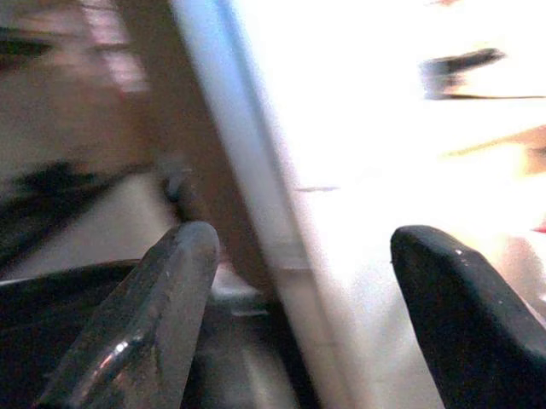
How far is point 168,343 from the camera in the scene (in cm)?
6.5

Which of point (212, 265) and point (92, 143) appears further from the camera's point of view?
point (92, 143)

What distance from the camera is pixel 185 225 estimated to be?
9.4 centimetres

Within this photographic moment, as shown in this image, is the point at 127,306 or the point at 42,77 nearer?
the point at 127,306

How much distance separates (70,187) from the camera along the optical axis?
0.826 m

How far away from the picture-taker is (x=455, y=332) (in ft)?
0.226

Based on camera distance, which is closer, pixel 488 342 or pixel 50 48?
pixel 488 342

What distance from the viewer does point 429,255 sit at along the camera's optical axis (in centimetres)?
8.0

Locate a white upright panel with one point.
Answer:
[255,171]

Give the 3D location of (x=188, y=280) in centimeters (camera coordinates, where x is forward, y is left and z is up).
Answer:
(7.7, 1.9, -1.7)

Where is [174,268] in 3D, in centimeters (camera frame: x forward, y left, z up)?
(7.1, 2.1, -1.3)

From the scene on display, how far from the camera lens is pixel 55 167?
771mm

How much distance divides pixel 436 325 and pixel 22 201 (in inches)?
37.03

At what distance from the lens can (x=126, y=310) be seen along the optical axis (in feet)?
0.200

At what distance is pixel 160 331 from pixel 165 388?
0.014 meters

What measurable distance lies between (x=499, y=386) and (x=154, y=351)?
59 millimetres

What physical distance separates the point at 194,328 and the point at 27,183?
98.2 centimetres

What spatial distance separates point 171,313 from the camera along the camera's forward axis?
6.7cm
